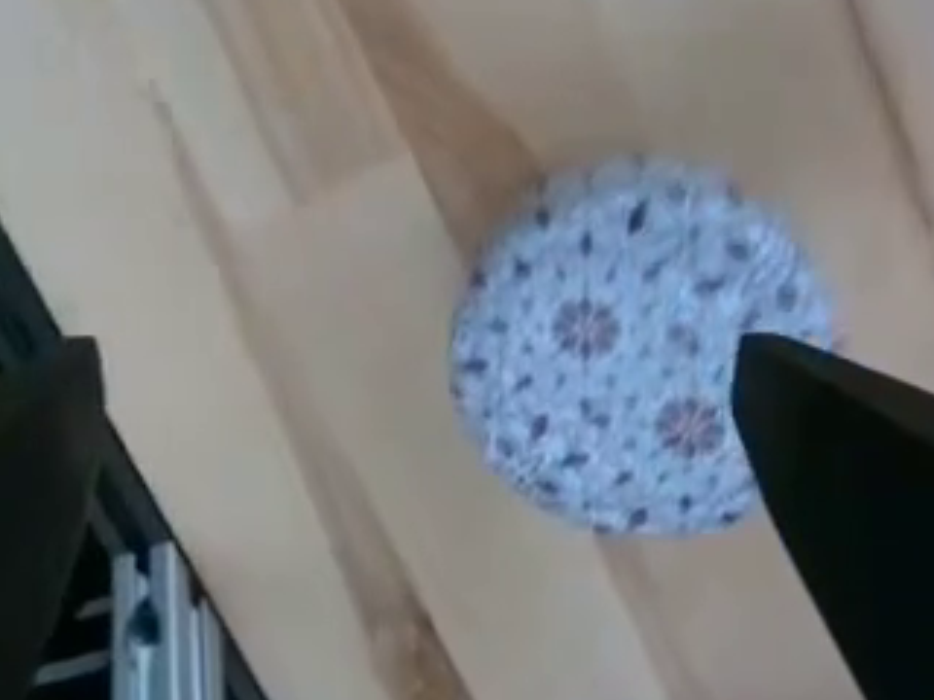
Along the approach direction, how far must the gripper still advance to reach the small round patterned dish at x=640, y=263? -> about 0.038 metres
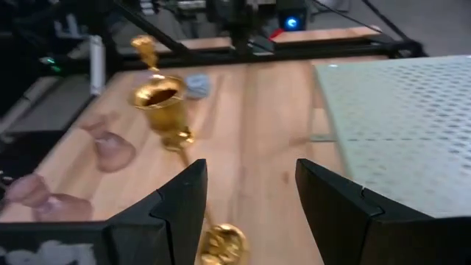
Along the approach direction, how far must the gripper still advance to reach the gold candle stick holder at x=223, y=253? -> about 0.122 metres
